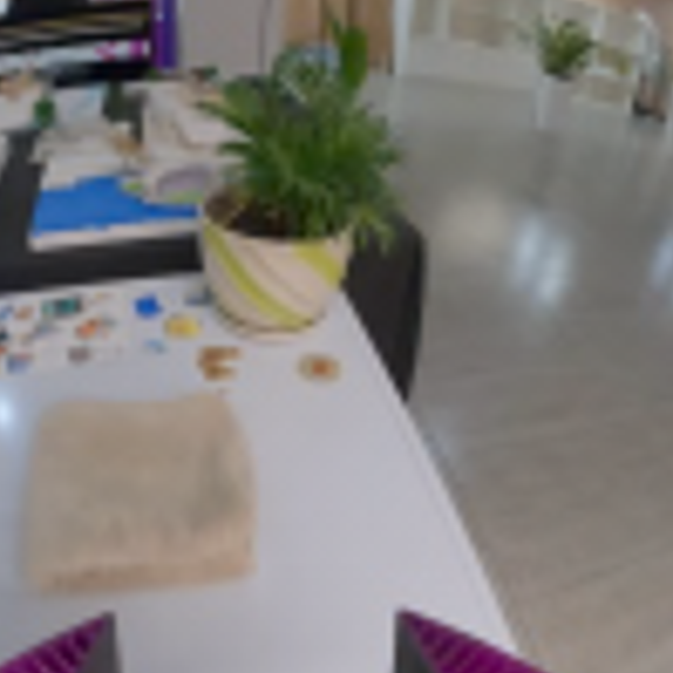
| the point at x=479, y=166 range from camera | 377.8cm |
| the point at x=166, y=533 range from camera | 45.6cm |
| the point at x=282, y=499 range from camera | 53.3cm |
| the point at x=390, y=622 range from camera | 44.8cm |
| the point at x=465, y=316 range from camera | 233.6cm |
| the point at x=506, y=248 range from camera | 287.0cm |
